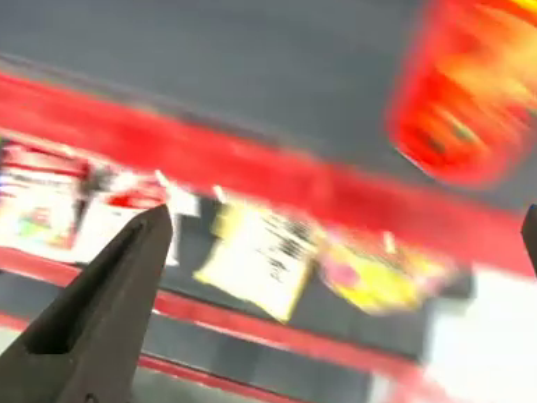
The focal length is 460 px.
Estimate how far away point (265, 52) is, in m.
0.277
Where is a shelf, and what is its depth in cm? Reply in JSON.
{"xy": [145, 126], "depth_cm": 25.5}
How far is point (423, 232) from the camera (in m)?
0.265
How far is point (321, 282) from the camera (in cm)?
65.6
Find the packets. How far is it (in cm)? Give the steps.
Pixel: (271, 258)
Edge pixels: (218, 241), (305, 277)
Size in the image = √((305 - 218)² + (277 - 241)²) = 94 px
Physical size ≈ 13.3 cm
Depth = focal length · physical size / size in the image = 460 · 13.3 / 94 = 65.1 cm
